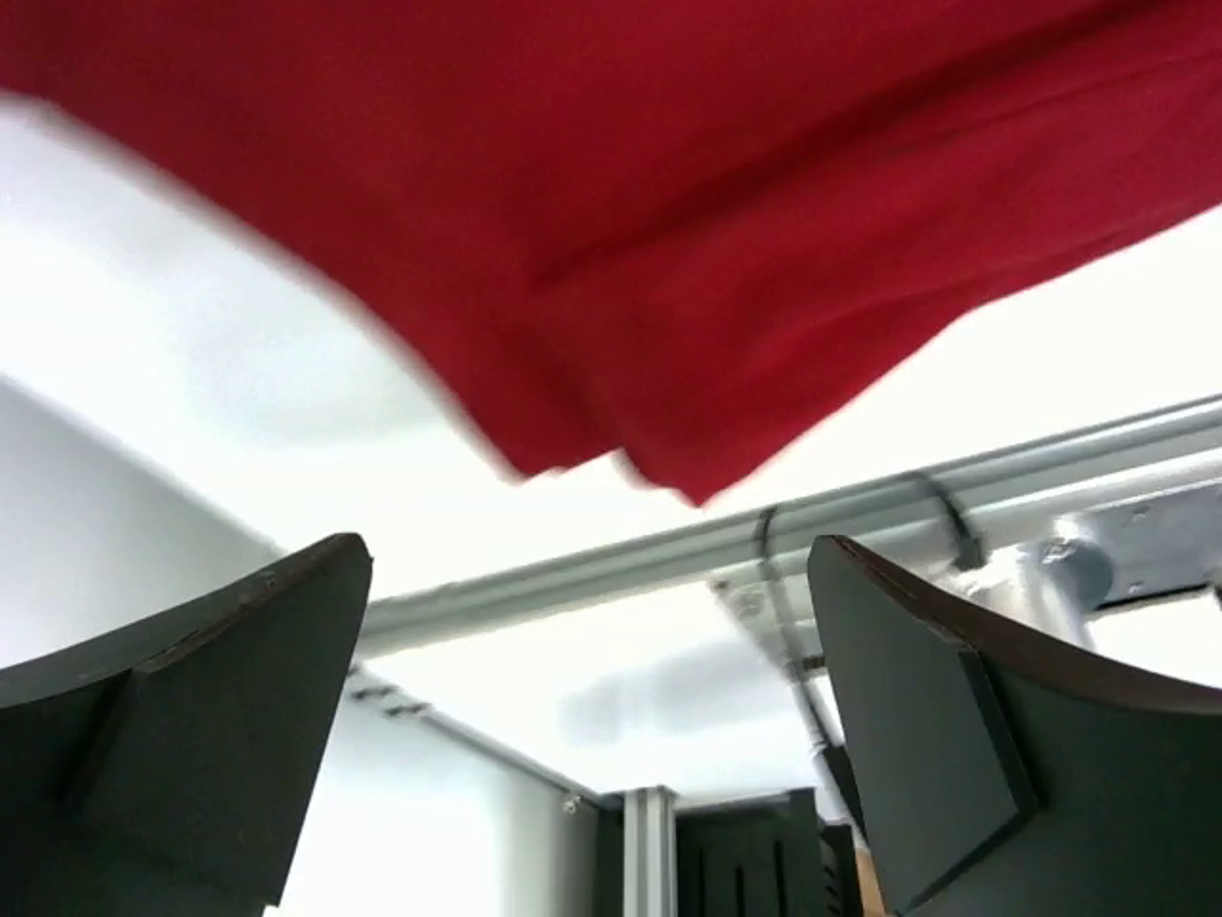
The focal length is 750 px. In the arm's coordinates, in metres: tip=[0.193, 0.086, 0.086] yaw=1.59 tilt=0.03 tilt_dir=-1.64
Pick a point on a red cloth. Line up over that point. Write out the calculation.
Red cloth: at (659, 228)
Spot straight below the gripper: (603, 296)
Gap right in the image ≈ 0.014 m
Gap up in the image ≈ 0.020 m
Image right, in the arm's axes = (cos(yaw), sin(yaw)) = (cos(1.59), sin(1.59)) = (-0.019, 1.000)
Image up, in the arm's axes = (-sin(yaw), cos(yaw)) = (-1.000, -0.019)
Move = gap right × image right + gap up × image up = 0.014 × (-0.019, 1.000) + 0.020 × (-1.000, -0.019) = (-0.020, 0.014) m
New position = tip + move = (0.193, 0.086) + (-0.020, 0.014) = (0.173, 0.100) m
Distance to move = √((-0.020)² + 0.014²) = 0.024 m
Already lined up (within 0.02 m)? 0.024 ≥ 0.02, so no
